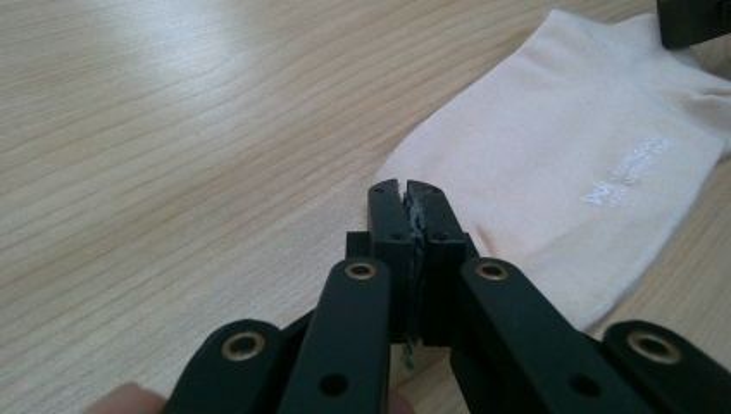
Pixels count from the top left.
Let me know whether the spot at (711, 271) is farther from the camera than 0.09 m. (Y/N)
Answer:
Y
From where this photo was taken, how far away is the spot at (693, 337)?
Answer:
about 0.11 m
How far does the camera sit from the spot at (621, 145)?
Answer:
about 0.14 m
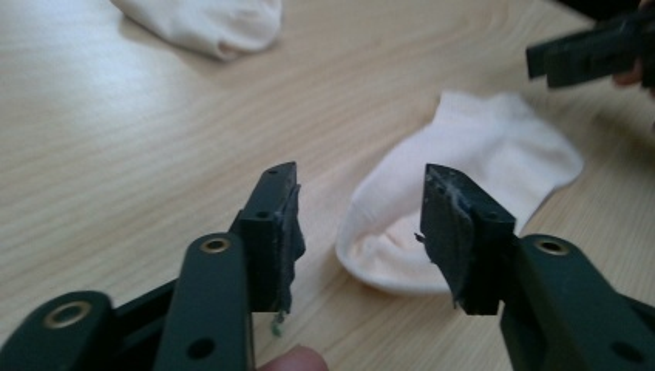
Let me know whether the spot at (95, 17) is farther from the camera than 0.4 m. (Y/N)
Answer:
N
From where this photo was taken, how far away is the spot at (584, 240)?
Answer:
about 0.18 m
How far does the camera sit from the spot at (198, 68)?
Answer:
about 0.20 m
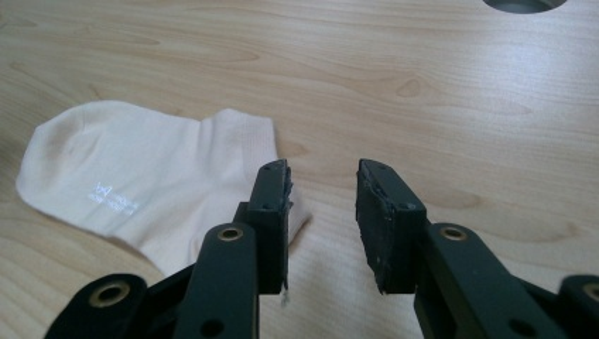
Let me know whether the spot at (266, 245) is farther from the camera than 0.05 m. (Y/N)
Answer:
Y
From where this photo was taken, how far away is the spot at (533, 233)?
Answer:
about 0.12 m
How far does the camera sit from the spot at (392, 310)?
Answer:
about 0.11 m
